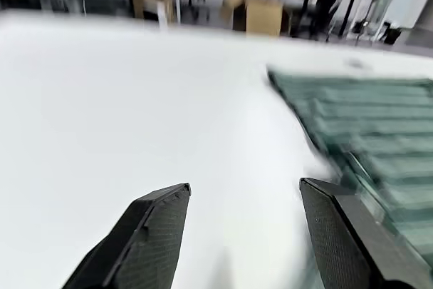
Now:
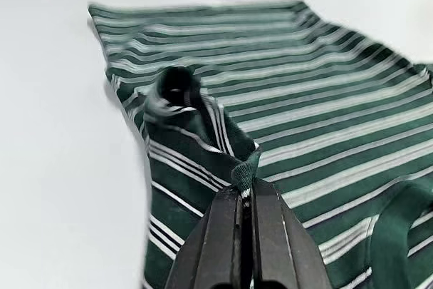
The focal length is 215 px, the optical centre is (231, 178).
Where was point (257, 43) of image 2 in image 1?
[398, 116]
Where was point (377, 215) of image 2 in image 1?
out of view
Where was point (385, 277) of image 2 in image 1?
out of view
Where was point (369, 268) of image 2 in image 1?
out of view
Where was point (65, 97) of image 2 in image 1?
[263, 136]
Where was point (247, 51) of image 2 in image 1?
[392, 121]
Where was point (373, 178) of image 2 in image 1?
out of view
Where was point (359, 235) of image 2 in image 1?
out of view
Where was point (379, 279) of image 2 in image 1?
out of view
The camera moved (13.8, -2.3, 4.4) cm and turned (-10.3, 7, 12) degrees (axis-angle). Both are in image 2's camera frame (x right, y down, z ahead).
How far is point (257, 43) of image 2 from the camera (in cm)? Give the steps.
Match in image 1: (398, 116)
Lens distortion: small
With the camera's turn undone = (398, 116) rotated by (10.3, -7, -12) degrees = (351, 47)
Shift in x = 351 - 257 = 94 px
Pixels from centre = 351 - 231 = 120 px
Depth = (focal length · move right - pixels from centre · move ahead) / shift = (215 · 13.8 - 120 · 4.4) / 94 = (2967 - 528) / 94 = 2439 / 94 = 25.9 cm
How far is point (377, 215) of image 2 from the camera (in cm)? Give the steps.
Match in image 1: out of view, so can't triangulate
Depth by eye ≈ 15.5 cm
